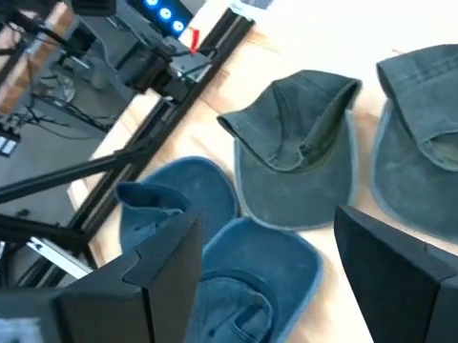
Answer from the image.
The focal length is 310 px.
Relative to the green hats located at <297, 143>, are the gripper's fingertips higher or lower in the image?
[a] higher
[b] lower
[b]
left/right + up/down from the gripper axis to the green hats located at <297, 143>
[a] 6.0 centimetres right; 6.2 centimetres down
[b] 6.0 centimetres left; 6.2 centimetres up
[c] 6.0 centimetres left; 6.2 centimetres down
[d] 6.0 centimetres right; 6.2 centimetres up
[a]
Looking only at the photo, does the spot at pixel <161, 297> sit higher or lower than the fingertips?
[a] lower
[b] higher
[a]
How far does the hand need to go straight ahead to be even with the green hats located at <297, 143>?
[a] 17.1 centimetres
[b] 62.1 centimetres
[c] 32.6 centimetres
[c]
